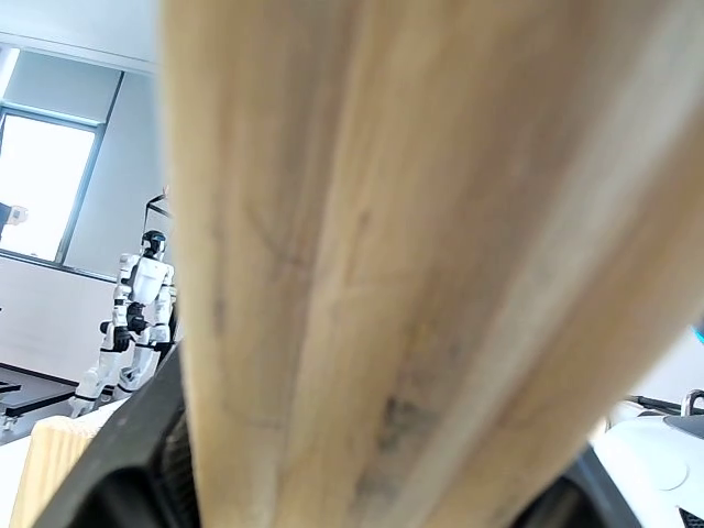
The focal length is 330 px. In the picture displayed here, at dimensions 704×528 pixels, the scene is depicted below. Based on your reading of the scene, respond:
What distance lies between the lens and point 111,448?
0.180 ft

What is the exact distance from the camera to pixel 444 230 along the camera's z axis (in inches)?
2.71

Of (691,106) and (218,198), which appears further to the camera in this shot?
(218,198)

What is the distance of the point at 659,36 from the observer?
3.4 cm

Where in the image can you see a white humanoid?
(139,309)

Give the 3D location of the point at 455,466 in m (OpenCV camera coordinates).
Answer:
(0.021, 0.036, 0.067)

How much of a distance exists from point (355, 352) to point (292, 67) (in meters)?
0.054

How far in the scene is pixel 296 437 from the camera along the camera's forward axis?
7.1cm

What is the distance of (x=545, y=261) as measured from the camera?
2.66 inches

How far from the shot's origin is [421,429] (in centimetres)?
6.9

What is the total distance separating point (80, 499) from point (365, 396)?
0.050 meters

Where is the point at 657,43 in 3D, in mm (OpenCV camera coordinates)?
(32, -26, 34)

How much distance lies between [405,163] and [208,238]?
4.3 centimetres

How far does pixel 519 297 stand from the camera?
6.6cm

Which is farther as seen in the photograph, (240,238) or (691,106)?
(240,238)

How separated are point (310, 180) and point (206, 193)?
0.024 meters

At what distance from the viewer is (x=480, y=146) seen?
0.063 metres
